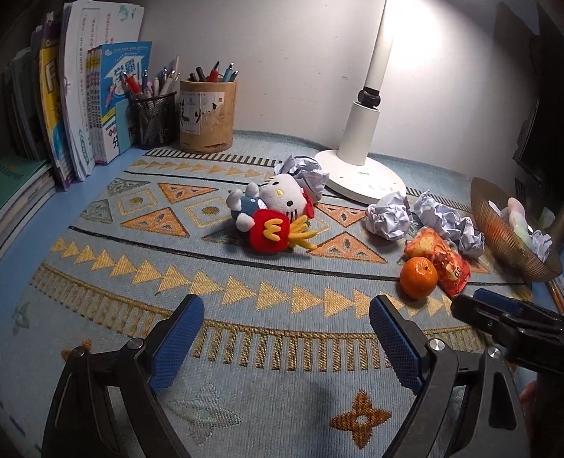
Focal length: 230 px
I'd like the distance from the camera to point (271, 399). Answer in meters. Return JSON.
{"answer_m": 0.111}
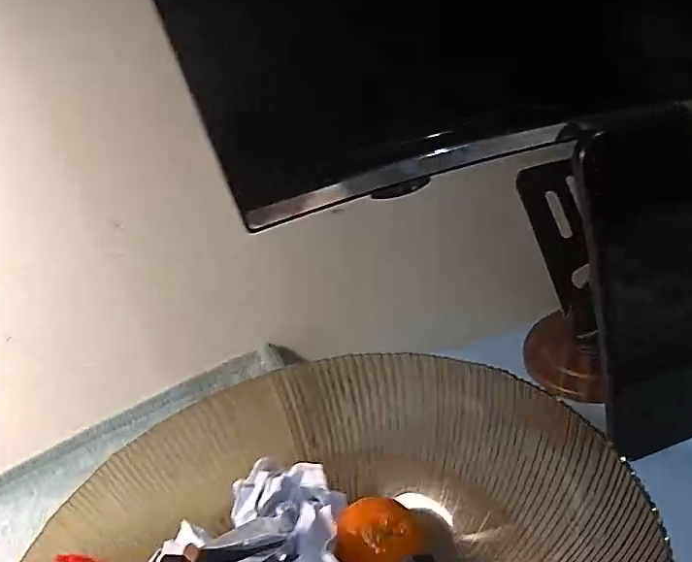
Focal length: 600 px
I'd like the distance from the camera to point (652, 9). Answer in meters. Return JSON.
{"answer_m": 0.198}
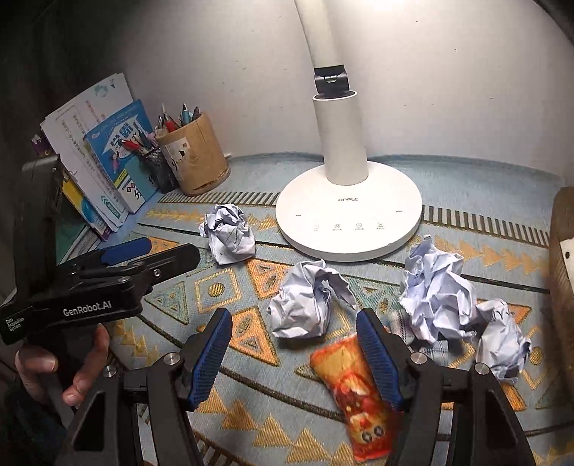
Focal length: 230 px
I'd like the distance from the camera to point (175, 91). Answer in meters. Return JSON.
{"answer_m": 0.331}
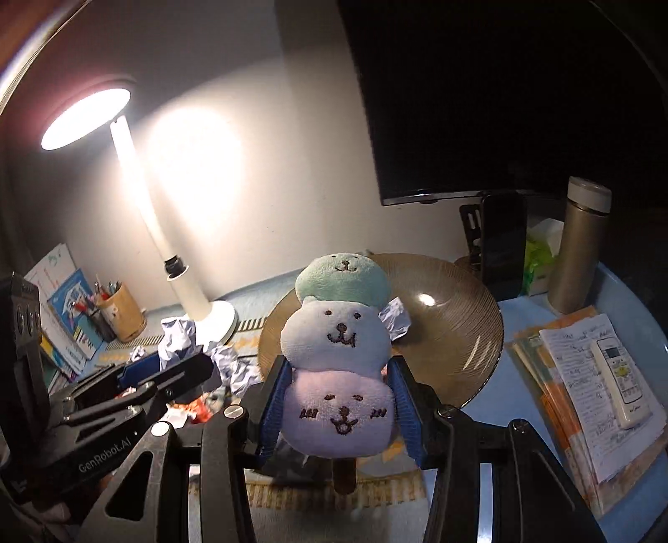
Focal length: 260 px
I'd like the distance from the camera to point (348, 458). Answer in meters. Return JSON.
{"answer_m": 0.089}
